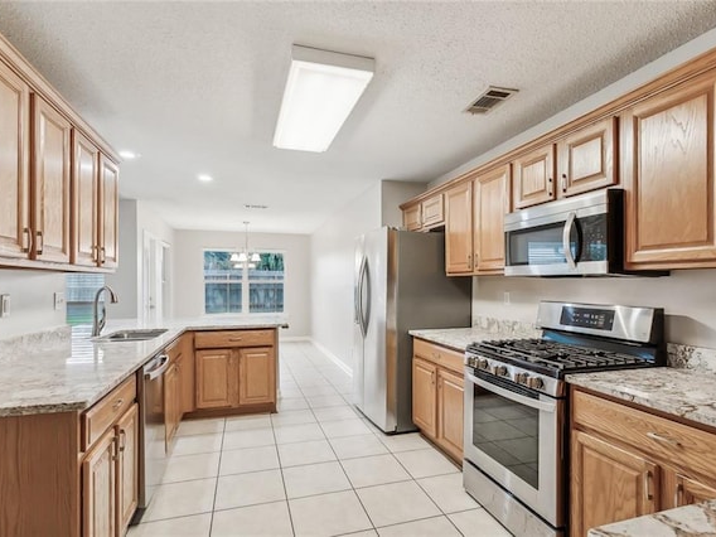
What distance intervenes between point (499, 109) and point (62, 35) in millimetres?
2368

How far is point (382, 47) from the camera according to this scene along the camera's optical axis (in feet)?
6.38

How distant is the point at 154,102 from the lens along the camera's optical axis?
8.39ft

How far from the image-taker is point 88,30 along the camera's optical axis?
72.4 inches

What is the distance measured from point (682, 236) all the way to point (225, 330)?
3614 mm

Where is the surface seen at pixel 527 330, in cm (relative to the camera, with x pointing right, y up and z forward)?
(126, -46, 307)

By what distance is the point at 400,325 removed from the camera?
358 cm

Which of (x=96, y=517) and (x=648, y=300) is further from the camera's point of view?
(x=648, y=300)

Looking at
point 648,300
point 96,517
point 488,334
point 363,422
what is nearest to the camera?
point 96,517

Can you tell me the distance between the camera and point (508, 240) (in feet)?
9.04

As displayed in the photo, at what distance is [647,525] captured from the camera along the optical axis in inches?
27.8

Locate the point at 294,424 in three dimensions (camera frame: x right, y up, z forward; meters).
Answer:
(-0.58, -1.43, 3.84)

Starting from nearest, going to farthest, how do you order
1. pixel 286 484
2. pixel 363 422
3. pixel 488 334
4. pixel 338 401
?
1. pixel 286 484
2. pixel 488 334
3. pixel 363 422
4. pixel 338 401

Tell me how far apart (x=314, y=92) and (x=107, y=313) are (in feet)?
15.2

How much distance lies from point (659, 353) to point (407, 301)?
1.89m

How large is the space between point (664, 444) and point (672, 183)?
106 cm

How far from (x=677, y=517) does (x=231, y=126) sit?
9.93 ft

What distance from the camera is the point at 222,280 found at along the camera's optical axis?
8953 mm

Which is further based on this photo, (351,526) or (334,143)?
(334,143)

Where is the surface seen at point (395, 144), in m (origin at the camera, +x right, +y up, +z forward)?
(0.30, 0.99, 3.32)

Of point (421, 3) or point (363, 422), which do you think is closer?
point (421, 3)

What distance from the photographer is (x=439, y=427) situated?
3.09m

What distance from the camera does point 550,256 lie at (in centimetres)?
239
